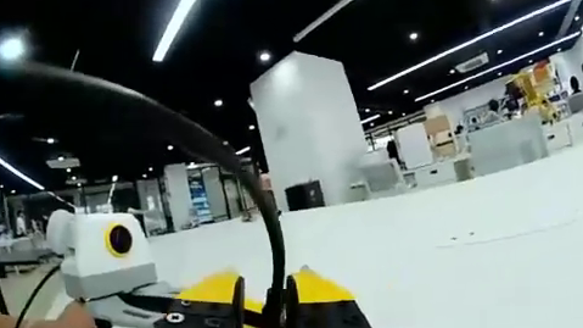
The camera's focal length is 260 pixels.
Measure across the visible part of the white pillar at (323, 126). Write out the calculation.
Real size ≈ 143.8 cm
Opposite edges: (261, 140), (359, 118)
Apparent size = sqrt((359 - 261)^2 + (140 - 118)^2) = 100 px
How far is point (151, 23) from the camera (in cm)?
247.2
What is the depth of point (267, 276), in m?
0.45
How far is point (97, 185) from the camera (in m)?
5.25
